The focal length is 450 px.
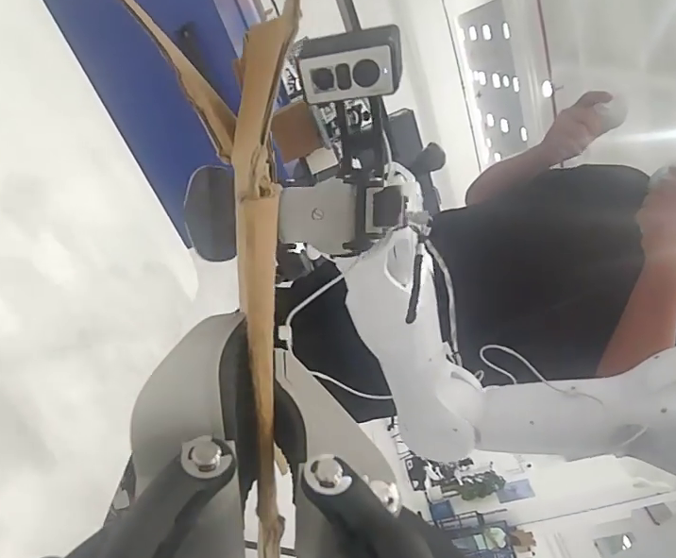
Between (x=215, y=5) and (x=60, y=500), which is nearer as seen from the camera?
(x=60, y=500)

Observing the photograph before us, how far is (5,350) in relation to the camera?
263 millimetres

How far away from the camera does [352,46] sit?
31.8 centimetres

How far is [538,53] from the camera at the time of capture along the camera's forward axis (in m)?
7.012

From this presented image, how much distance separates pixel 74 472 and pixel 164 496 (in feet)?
0.894

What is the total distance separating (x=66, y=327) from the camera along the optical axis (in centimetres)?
32.9

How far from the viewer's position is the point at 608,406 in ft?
1.680

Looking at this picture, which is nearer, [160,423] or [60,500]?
[160,423]

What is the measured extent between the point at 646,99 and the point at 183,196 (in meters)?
6.568

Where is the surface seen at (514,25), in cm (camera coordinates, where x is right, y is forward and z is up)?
(235.1, 696.7, 339.9)

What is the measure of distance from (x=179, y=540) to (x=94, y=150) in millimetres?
507

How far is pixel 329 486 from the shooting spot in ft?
0.270

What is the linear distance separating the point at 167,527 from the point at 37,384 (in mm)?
276

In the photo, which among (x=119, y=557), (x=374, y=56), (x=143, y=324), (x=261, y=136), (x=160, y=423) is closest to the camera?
(x=119, y=557)

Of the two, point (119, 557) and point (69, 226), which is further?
point (69, 226)

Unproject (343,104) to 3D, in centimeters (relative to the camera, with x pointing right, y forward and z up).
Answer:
(0.2, 34.5, 12.2)

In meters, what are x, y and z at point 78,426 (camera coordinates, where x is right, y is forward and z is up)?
(-0.191, 0.298, -0.106)

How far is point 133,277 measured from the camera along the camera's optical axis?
456mm

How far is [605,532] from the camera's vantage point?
18.603 feet

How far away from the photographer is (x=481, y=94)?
7.119 metres

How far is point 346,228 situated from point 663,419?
0.384m

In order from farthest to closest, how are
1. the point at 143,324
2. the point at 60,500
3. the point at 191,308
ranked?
the point at 191,308, the point at 143,324, the point at 60,500

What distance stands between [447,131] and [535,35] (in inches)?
64.35
